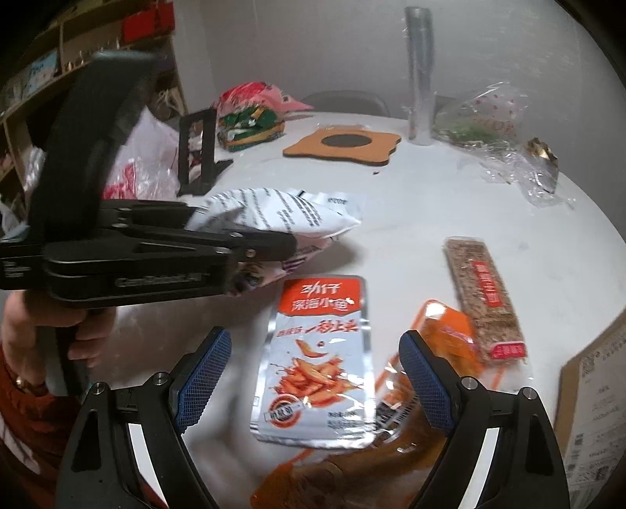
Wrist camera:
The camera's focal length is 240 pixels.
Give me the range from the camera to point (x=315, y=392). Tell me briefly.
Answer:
Close to 0.120 m.
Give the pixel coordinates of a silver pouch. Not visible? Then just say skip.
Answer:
(x=317, y=360)
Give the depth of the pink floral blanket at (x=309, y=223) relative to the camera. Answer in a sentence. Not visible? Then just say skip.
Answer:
skip
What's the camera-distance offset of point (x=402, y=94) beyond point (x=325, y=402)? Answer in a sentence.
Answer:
It's 0.659 m deeper.
